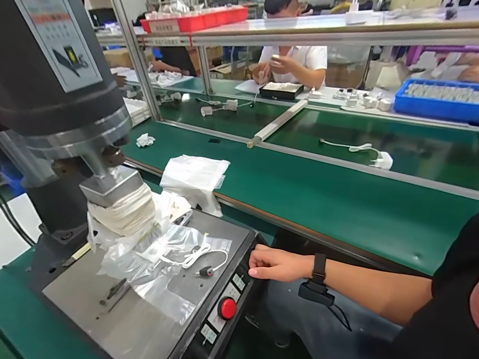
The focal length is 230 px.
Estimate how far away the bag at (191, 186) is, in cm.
83.8
